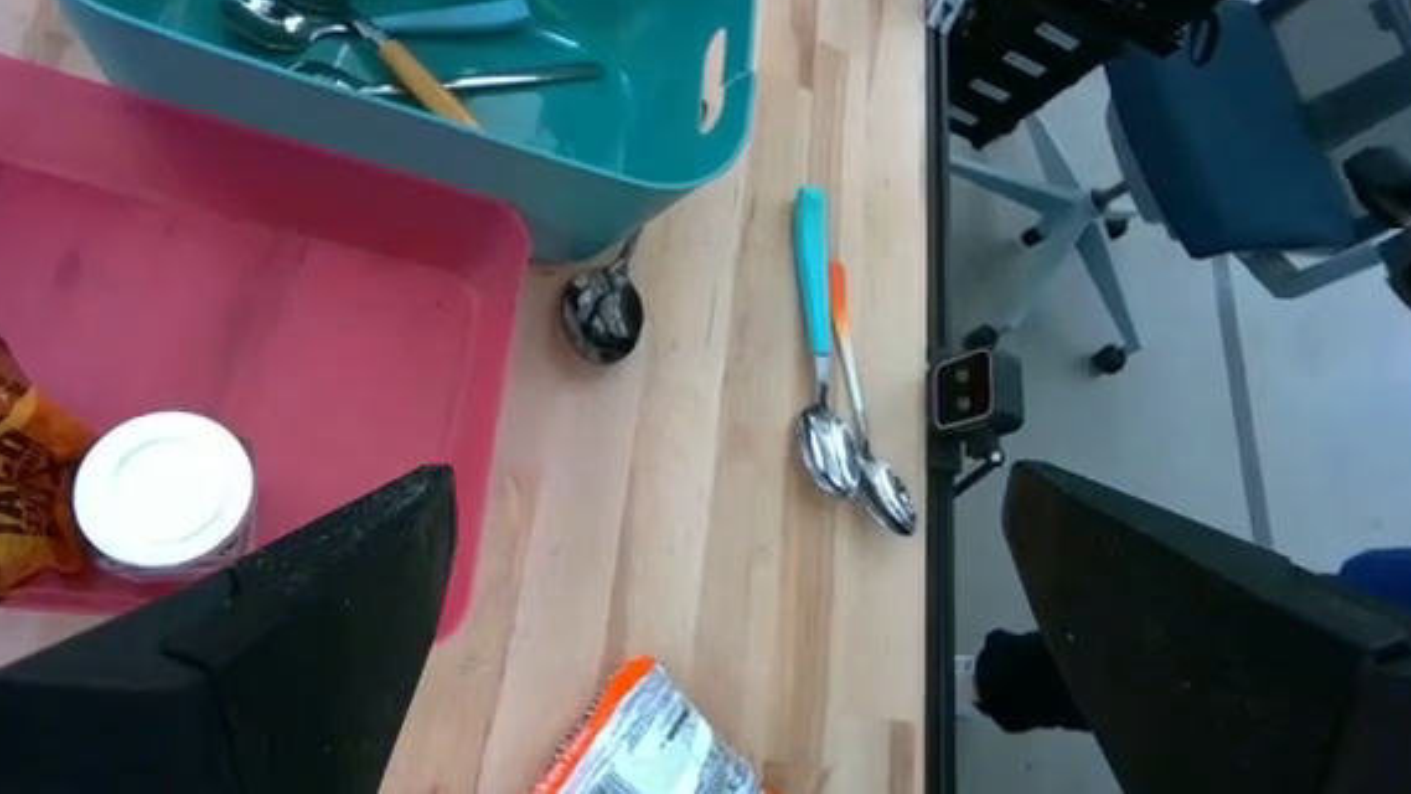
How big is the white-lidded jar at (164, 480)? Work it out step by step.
Actual span ~ 4.6 cm
Endpoints: (164, 413), (164, 579)
Span in the image = 579 - 413 = 166 px
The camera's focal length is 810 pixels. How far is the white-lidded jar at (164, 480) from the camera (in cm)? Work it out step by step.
Distance = focal length * actual span / span in the image = 810 * 4.6 / 166 = 22.4 cm
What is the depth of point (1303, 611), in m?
0.065
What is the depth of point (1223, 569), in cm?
7.3
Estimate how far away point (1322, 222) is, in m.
1.443
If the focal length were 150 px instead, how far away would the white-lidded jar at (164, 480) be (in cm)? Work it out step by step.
Distance = focal length * actual span / span in the image = 150 * 4.6 / 166 = 4.2 cm
